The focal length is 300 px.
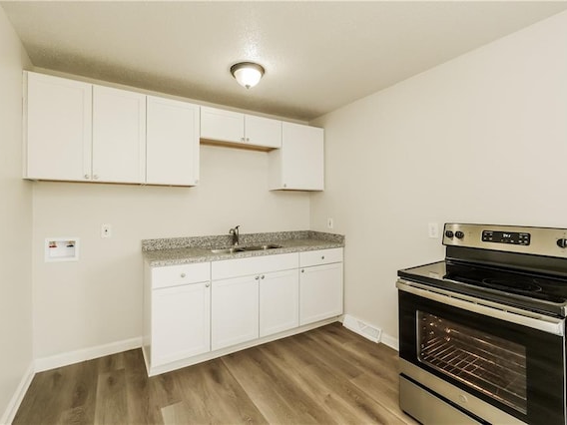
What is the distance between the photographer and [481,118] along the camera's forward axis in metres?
2.02

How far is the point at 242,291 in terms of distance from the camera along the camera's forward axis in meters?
2.51

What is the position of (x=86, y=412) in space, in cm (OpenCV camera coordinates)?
(-120, 122, 178)

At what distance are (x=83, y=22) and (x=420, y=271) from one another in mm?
2472

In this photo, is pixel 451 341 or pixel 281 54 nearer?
pixel 451 341

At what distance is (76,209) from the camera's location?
2.33 m

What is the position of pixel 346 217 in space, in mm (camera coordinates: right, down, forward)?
(653, 57, 3089)

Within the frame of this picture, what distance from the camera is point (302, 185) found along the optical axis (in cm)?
319

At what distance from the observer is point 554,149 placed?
171 centimetres

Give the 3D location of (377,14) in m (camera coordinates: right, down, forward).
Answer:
(0.52, -1.09, 1.65)

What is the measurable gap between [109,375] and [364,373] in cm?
190

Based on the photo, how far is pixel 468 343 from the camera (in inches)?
62.0

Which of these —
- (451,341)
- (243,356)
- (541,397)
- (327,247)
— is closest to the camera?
(541,397)

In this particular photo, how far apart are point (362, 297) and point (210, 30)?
256 cm

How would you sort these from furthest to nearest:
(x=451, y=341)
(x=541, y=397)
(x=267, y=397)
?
(x=267, y=397), (x=451, y=341), (x=541, y=397)

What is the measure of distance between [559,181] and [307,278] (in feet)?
6.40

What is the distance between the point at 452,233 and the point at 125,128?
8.19 feet

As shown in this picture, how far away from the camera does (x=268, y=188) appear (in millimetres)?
3313

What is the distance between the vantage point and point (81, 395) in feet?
6.34

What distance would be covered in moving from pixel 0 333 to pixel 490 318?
2.53m

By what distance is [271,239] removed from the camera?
10.9ft

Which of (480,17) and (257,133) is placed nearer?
(480,17)

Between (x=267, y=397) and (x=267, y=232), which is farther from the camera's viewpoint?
(x=267, y=232)
